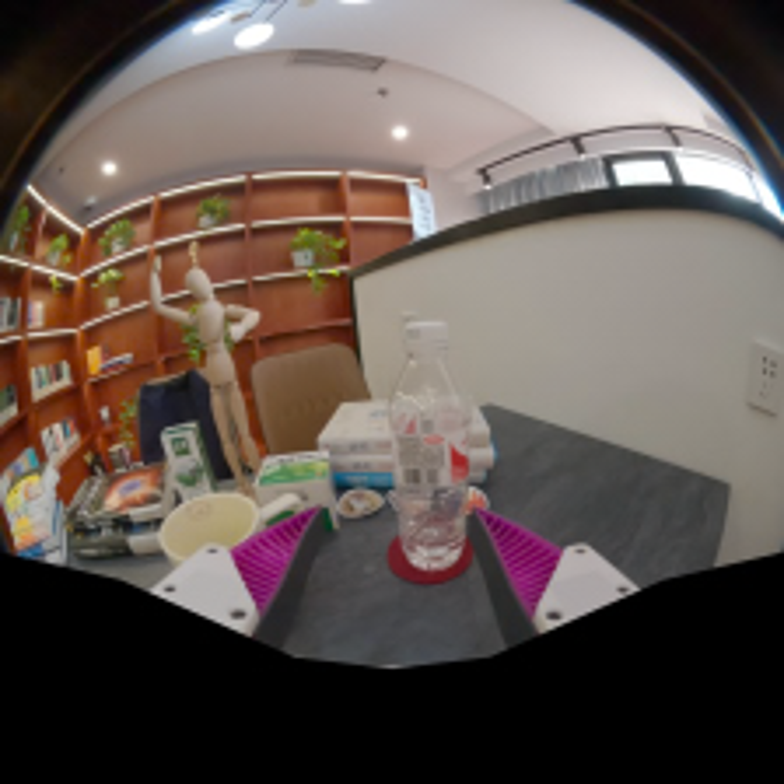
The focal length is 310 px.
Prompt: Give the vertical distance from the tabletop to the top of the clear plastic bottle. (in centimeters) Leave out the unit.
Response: 21.8

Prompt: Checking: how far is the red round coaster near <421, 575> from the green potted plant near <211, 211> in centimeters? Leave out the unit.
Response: 247.9

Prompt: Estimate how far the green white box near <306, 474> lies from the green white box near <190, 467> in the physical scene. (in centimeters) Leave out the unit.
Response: 17.3

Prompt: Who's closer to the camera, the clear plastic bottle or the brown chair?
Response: clear plastic bottle

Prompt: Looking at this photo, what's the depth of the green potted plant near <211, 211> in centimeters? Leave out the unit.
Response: 166.7

